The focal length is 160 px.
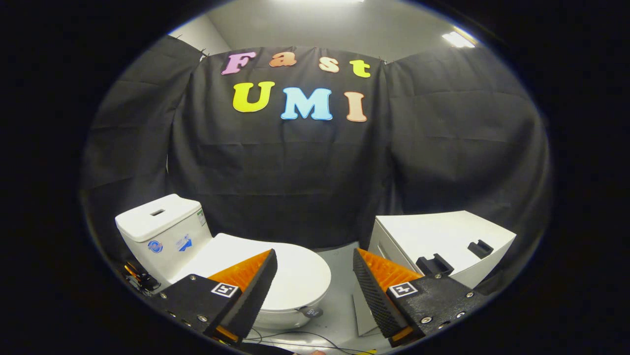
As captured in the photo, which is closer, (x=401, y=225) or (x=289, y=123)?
(x=401, y=225)

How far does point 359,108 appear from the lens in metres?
1.110

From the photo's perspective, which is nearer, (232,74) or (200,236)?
(200,236)

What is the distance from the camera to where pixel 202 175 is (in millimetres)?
934

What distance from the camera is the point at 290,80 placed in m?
1.003

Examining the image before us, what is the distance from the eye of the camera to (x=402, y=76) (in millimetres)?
933

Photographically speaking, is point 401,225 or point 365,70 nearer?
point 401,225

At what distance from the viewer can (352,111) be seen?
3.623 ft

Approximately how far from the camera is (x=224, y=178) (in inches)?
38.66

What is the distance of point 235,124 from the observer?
954mm

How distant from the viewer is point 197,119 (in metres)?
0.840

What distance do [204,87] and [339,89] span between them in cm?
113.7

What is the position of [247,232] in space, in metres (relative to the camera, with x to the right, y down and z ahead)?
(-0.542, 0.416, 1.072)

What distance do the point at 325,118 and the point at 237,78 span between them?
0.856 metres

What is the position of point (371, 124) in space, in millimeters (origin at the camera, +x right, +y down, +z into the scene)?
(406, -531, 1147)

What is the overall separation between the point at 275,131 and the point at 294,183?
0.432 m

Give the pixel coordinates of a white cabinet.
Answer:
(443, 236)

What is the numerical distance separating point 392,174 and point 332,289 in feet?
3.274
